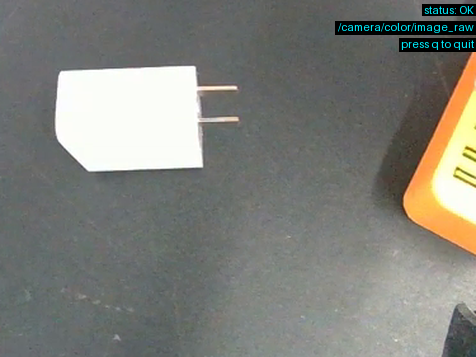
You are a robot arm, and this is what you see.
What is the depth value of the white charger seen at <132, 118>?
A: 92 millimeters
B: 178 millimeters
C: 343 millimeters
B
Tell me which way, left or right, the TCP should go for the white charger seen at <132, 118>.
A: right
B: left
B
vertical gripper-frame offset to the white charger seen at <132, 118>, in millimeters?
10 millimeters up.
